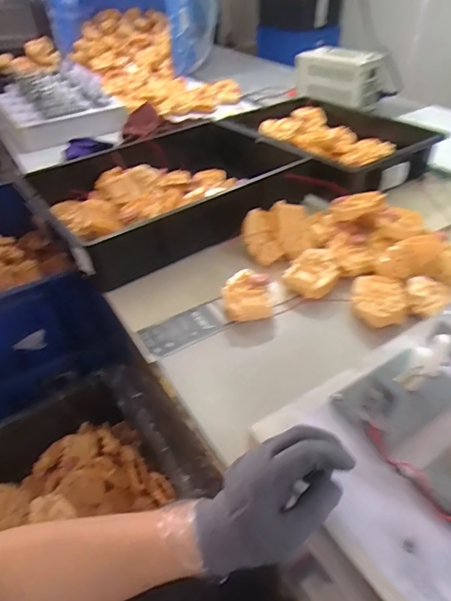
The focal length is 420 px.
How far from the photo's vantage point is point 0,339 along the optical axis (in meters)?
0.90

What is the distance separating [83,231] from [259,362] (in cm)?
38.7

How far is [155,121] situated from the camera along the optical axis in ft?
3.96

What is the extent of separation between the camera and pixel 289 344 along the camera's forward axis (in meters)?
0.60

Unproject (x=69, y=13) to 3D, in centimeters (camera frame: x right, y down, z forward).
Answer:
(-66.8, -123.1, 182.4)

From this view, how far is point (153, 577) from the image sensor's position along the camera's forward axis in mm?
317

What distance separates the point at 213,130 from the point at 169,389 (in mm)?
664

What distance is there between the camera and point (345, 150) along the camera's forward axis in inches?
42.03

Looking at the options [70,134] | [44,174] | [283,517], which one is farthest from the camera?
[70,134]

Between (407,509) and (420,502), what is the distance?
0.01m

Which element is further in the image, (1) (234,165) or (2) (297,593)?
(1) (234,165)

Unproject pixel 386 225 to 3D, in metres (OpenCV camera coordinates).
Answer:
(0.271, -0.126, 0.715)

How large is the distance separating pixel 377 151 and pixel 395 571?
943 mm

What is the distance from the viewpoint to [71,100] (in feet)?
4.47

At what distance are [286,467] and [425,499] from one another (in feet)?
0.44

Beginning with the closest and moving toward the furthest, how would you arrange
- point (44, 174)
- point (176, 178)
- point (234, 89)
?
point (44, 174), point (176, 178), point (234, 89)

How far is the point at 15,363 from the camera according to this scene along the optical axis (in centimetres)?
94.6

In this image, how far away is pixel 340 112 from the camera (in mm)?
1284

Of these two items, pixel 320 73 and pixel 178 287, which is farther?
pixel 320 73

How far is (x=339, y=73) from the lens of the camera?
4.329ft

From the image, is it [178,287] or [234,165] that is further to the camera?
[234,165]

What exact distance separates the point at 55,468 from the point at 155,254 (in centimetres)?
54.9

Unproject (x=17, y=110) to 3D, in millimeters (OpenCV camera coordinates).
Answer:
(-698, -639, 1429)
